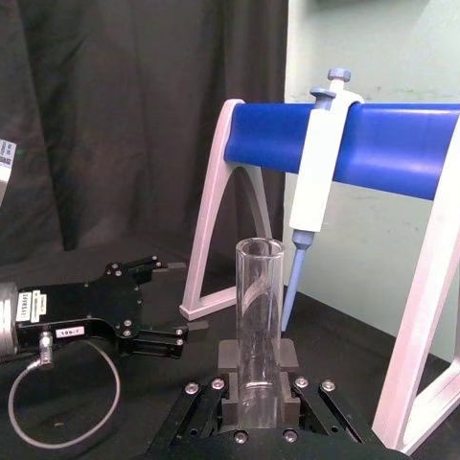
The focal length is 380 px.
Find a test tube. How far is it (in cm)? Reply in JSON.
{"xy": [250, 325], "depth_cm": 13.4}
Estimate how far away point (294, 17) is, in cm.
79.0
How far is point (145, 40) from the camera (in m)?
0.689
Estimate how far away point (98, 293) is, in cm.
32.1
